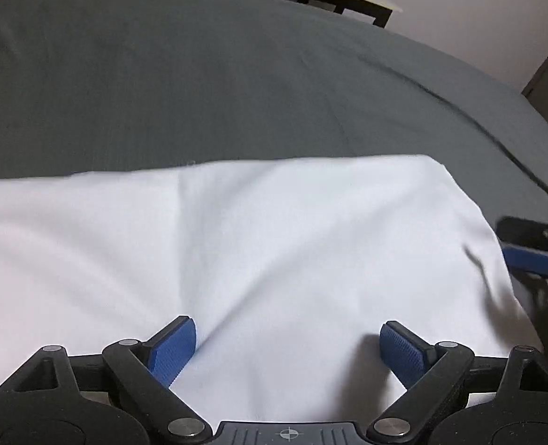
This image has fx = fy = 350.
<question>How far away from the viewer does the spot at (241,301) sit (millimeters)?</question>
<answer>approximately 193 mm</answer>
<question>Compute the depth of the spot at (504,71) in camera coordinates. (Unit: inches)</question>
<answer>approximately 76.7 in</answer>
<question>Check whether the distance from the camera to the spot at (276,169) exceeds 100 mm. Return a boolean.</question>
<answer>true</answer>
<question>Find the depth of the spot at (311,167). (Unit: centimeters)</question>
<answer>approximately 27.2 cm</answer>
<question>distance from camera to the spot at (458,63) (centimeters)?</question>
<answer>approximately 67.9 cm</answer>
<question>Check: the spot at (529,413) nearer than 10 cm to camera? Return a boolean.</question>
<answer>true</answer>
